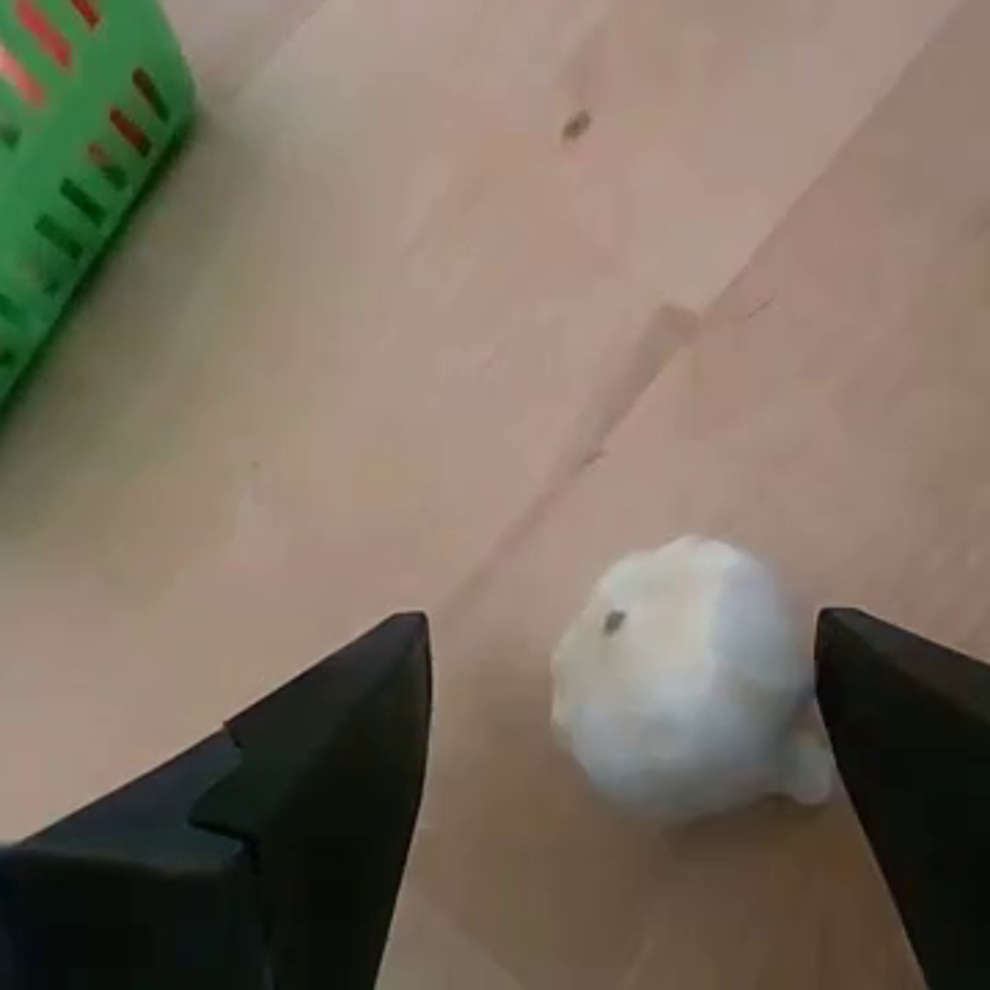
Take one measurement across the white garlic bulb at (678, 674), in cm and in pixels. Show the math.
True size ≈ 3.2 cm
Edge pixels: (653, 548), (707, 815)
Size in pixels = √((707 - 653)² + (815 - 548)²) = 272 px
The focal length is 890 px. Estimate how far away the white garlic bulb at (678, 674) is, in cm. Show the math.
Distance from the camera = focal length × true size / size in pixels = 890 × 3.2 / 272 = 10.5 cm
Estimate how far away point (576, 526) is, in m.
0.136
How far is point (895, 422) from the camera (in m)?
0.133
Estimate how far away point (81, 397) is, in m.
0.152
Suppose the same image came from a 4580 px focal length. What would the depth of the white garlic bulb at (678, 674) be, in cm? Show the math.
Distance from the camera = focal length × true size / size in pixels = 4580 × 3.2 / 272 = 53.9 cm
